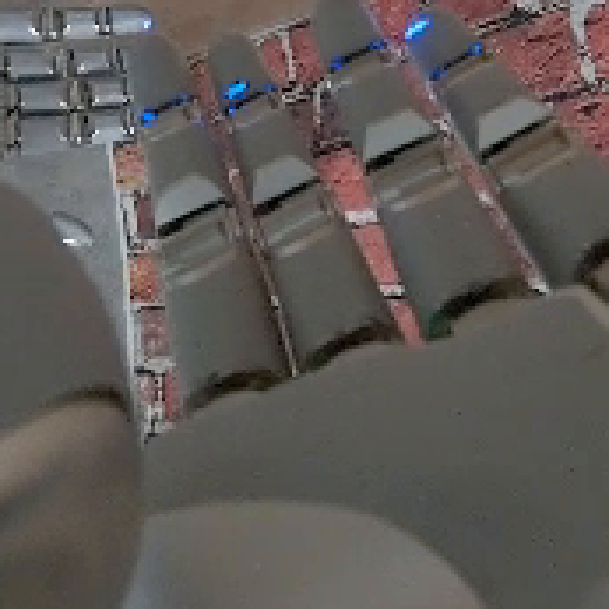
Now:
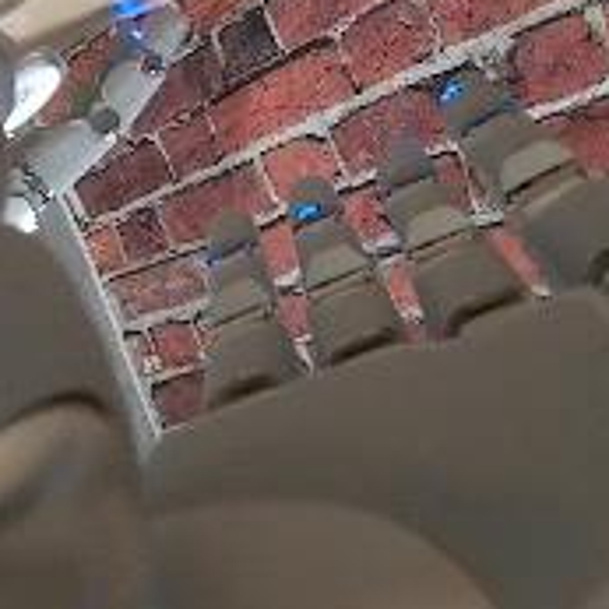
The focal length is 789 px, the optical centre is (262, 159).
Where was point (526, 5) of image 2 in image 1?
out of view
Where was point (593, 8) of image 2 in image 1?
out of view
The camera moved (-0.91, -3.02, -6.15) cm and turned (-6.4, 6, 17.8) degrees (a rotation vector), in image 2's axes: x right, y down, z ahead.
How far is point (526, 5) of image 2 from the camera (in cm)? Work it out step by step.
Same point in image 1: out of view, so can't triangulate
Depth by eye ≈ 64.7 cm
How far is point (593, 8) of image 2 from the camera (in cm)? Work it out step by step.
Same point in image 1: out of view, so can't triangulate
Depth by eye ≈ 61.5 cm
